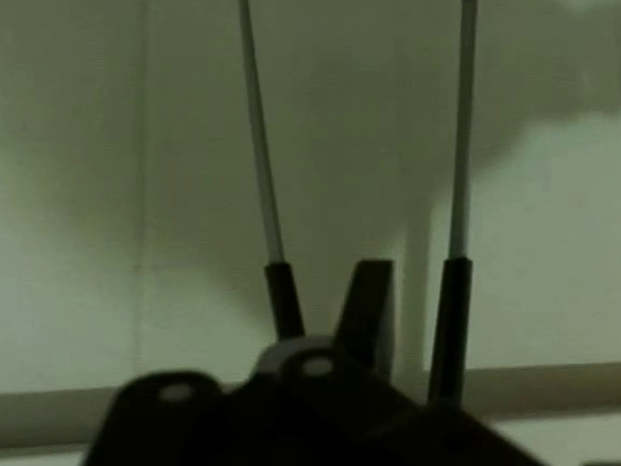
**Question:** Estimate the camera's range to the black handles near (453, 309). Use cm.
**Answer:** About 24.4 centimetres

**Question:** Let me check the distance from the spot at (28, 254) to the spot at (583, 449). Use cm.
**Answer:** About 18.3 centimetres

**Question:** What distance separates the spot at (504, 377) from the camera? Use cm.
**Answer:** About 25.9 centimetres

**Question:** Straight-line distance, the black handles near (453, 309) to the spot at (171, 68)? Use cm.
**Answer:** About 12.3 centimetres

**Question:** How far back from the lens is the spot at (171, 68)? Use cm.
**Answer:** About 27.3 centimetres

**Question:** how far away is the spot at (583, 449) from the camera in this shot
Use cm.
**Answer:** About 23.7 centimetres

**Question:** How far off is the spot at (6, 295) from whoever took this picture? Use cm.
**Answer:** About 26.5 centimetres

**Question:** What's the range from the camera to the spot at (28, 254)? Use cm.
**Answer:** About 26.6 centimetres

